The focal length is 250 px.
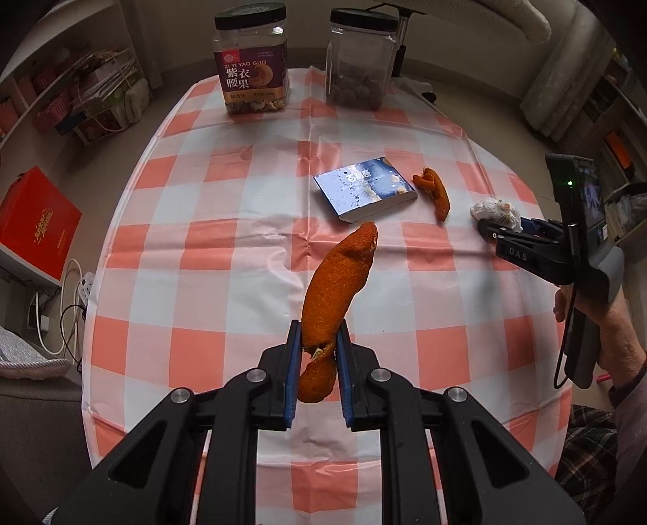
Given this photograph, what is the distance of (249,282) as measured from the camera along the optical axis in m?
0.22

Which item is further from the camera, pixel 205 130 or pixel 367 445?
pixel 205 130

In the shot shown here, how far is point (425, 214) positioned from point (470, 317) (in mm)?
121

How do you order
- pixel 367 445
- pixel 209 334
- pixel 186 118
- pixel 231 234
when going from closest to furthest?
pixel 367 445 → pixel 209 334 → pixel 231 234 → pixel 186 118

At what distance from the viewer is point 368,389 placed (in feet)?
0.24

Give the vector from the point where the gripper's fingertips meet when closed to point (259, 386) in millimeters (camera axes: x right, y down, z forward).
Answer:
(-18, 3, -60)

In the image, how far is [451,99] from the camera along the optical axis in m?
0.84

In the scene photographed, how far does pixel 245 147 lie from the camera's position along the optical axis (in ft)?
0.92

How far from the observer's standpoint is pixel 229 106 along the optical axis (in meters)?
0.30

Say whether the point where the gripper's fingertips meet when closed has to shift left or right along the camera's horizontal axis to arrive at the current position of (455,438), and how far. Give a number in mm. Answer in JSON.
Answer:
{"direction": "right", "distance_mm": 37}

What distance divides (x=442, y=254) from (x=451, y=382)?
128mm

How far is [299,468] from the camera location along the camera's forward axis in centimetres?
15.4

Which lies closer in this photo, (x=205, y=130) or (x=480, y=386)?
(x=480, y=386)

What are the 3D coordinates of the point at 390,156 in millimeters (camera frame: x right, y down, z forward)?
(90, -139, 282)

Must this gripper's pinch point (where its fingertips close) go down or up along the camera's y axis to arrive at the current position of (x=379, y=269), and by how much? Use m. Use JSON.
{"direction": "up", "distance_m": 0.033}

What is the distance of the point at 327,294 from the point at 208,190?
0.724ft

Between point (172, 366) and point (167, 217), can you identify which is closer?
point (172, 366)

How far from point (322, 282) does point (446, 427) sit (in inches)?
3.07

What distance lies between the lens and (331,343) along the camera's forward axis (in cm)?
10.5

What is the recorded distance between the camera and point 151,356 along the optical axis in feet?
0.61

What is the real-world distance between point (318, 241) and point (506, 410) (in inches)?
10.56

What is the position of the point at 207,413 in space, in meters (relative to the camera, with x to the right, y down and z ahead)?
(-0.035, 0.046, 0.062)

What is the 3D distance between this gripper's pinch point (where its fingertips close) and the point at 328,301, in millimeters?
31

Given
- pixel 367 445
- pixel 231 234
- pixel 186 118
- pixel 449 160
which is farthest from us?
pixel 186 118

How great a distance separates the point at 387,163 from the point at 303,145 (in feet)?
0.34

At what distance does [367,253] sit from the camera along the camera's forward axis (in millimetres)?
108

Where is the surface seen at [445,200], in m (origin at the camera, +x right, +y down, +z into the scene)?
(0.140, -0.073, 0.242)
